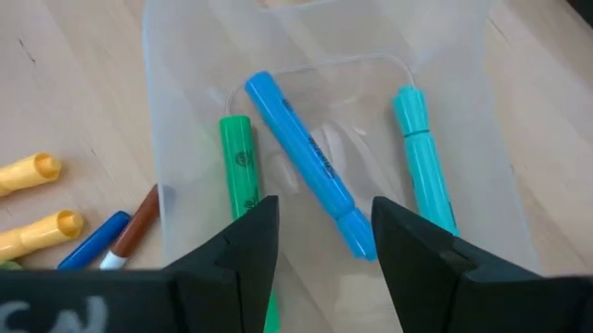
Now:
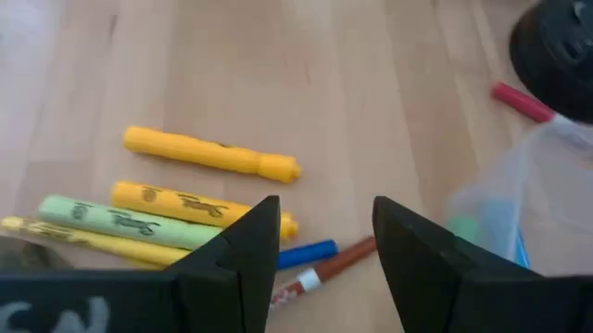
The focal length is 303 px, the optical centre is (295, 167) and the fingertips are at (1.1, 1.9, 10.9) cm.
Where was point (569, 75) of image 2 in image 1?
out of view
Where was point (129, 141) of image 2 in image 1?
out of view
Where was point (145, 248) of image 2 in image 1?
out of view
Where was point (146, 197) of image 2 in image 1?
out of view
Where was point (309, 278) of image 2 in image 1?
[108, 261]
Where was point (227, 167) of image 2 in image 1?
out of view
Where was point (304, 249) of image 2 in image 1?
[96, 233]
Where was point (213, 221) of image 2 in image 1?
out of view
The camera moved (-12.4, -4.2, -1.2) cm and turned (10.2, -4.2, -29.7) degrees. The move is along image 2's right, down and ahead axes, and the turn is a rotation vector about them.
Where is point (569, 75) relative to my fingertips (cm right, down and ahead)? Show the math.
Same point in image 1: out of view, so can't triangulate
Depth: about 22.9 cm
Right of the camera: about 21.0 cm
Down from the camera: about -7.1 cm
From the fingertips = (right, down, depth) - fingertips = (21.0, -7.1, 22.9) - (1.1, 1.9, 10.9) = (19.9, -9.0, 12.0) cm
Between the fingers? no
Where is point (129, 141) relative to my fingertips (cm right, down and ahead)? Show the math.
Same point in image 1: out of view, so can't triangulate
Depth: about 20.4 cm
Right of the camera = (x - centre x) * depth / focal length = (129 - 295) * 20.4 / 303 = -11.2 cm
Down from the camera = (y - centre y) * depth / focal length = (141 - 167) * 20.4 / 303 = -1.8 cm
From the fingertips = (right, down, depth) - fingertips = (-11.2, -1.8, 20.4) - (1.1, 1.9, 10.9) = (-12.3, -3.7, 9.5) cm
Between the fingers? no
